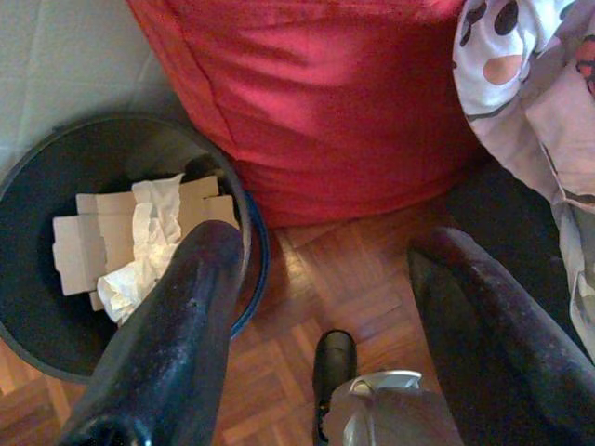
### depth of the spot at pixel [116, 265]
[1] 52 centimeters [2] 33 centimeters
1

### Find the depth of the spot at pixel [381, 127].
[1] 39 centimeters [2] 22 centimeters [3] 12 centimeters
1

### At what distance from the camera does the spot at pixel [279, 45] appear?
[1] 26 centimeters [2] 43 centimeters [3] 15 centimeters [4] 73 centimeters
1

